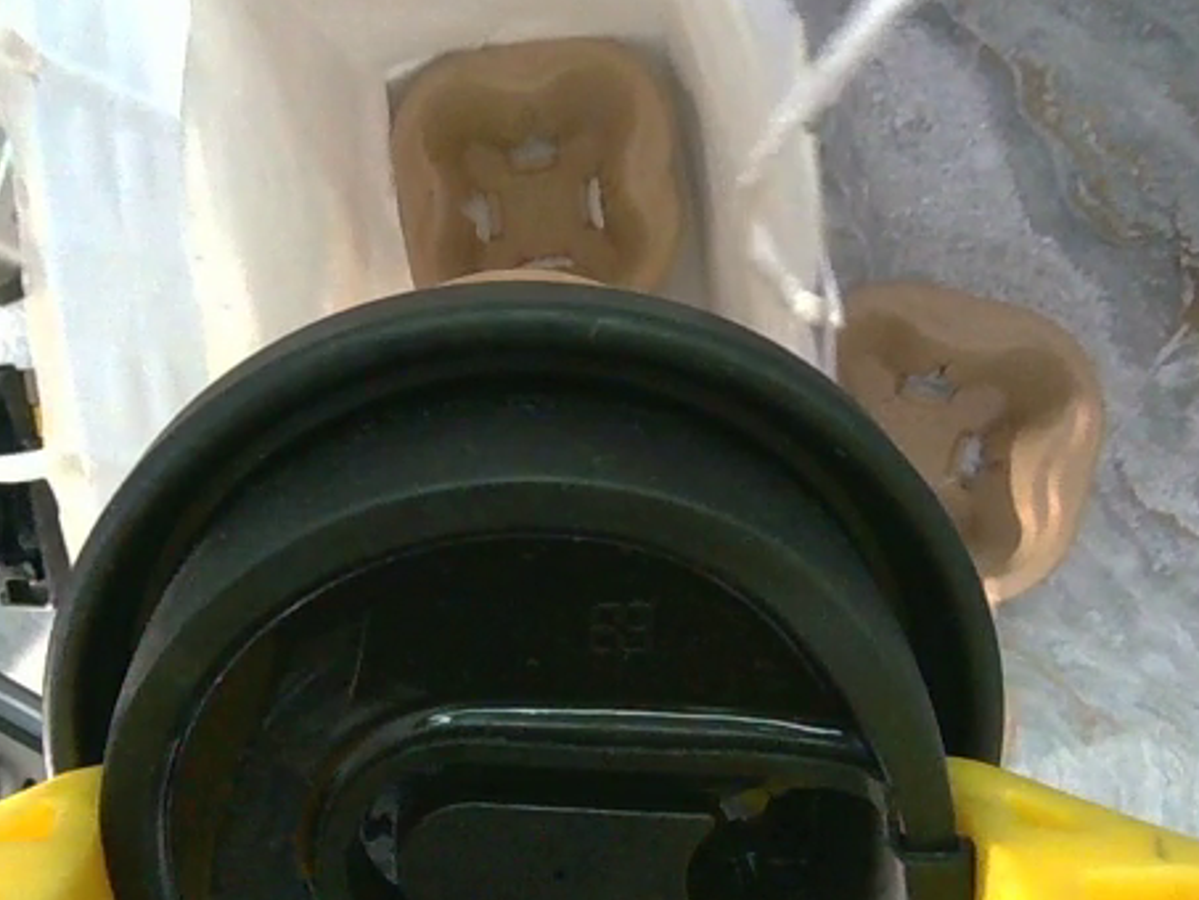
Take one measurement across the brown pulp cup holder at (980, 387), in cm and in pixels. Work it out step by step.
True span: about 10.0 cm
Edges: (905, 285), (1075, 531)
Span in the image = sqrt((1075 - 905)^2 + (531 - 285)^2) = 299 px
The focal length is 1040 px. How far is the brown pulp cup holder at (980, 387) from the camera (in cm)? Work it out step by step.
Distance from the camera = focal length * true span / span in the image = 1040 * 10.0 / 299 = 34.8 cm
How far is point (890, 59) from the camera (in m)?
0.41
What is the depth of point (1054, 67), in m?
0.40
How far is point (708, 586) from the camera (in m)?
0.08
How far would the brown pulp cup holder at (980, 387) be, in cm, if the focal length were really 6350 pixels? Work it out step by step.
Distance from the camera = focal length * true span / span in the image = 6350 * 10.0 / 299 = 212.4 cm
